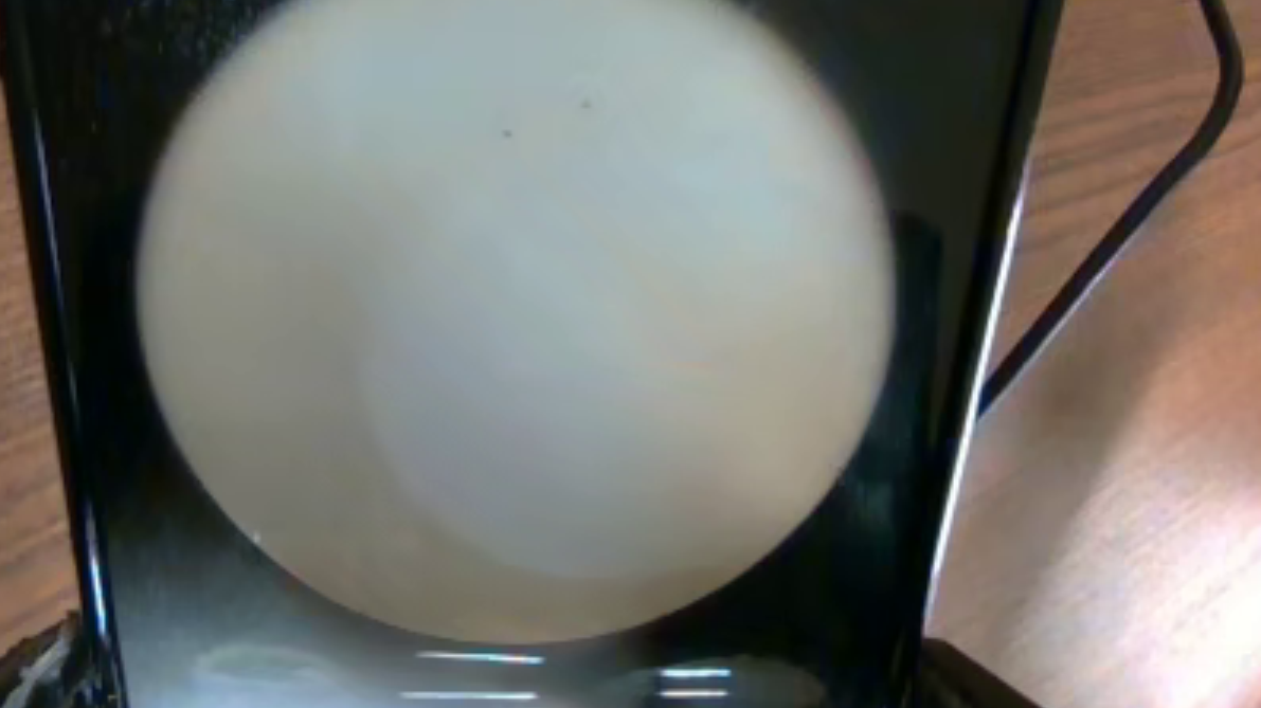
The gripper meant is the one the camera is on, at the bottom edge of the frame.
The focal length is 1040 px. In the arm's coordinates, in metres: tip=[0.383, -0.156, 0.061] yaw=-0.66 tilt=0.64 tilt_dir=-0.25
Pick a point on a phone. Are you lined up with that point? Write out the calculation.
Phone: at (500, 131)
Going straight down, the gripper lands at: (505, 691)
Offset right in the image ≈ -0.003 m
Offset up in the image ≈ 0.051 m
Image right, in the arm's axes = (cos(yaw), sin(yaw)) = (cos(-0.66), sin(-0.66)) = (0.790, -0.613)
Image up, in the arm's axes = (-sin(yaw), cos(yaw)) = (0.613, 0.790)
Move = offset right × image right + offset up × image up = -0.003 × (0.790, -0.613) + 0.051 × (0.613, 0.790) = (0.029, 0.042) m
Target = tip + move = (0.383, -0.156) + (0.029, 0.042) = (0.412, -0.114) m
Distance to move = √(0.029² + 0.042²) = 0.051 m
Lined up (within 0.02 m)? 0.051 ≥ 0.02, so no
